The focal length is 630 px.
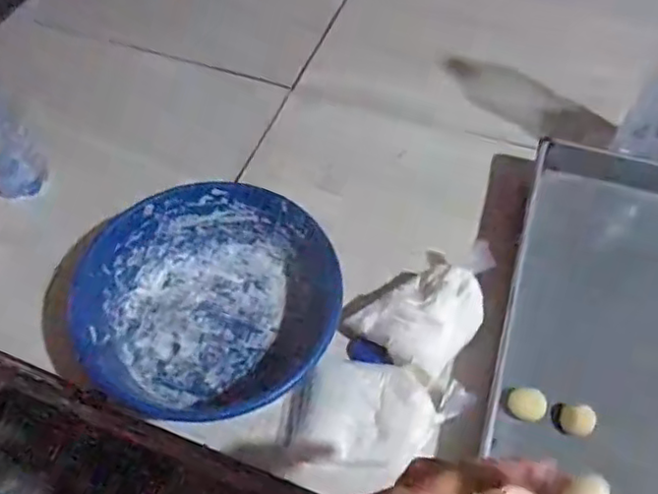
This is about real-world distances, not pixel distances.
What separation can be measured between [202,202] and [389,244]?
10.04 inches

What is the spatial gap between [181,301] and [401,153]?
0.33 metres

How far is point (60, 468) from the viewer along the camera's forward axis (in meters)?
0.56

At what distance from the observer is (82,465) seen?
57.1cm

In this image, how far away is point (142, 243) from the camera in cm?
68.0

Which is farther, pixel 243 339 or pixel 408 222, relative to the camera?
pixel 408 222

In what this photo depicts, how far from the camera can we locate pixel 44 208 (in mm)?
797

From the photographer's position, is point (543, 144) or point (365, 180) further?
point (365, 180)

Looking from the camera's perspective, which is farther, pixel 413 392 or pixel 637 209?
pixel 637 209

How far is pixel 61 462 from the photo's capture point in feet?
1.84

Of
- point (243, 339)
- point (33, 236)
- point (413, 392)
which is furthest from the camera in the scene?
point (33, 236)

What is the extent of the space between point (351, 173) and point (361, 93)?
100mm

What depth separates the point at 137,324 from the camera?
2.191 feet

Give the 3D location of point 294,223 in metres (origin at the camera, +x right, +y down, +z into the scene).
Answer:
(-0.038, -0.025, 0.689)

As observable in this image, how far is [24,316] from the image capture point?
0.84 meters

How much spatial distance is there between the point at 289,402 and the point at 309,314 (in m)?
0.09

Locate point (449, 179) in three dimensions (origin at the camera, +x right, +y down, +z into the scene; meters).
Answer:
(0.152, -0.085, 0.807)

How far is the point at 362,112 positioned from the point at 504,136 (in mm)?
177

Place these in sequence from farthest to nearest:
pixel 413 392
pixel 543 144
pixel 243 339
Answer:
1. pixel 543 144
2. pixel 243 339
3. pixel 413 392

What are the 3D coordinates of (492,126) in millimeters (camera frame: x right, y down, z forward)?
(203, -150, 801)

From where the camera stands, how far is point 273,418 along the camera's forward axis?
0.60 meters

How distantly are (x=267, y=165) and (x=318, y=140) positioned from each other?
0.07 m

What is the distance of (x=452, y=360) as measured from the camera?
62.0 cm
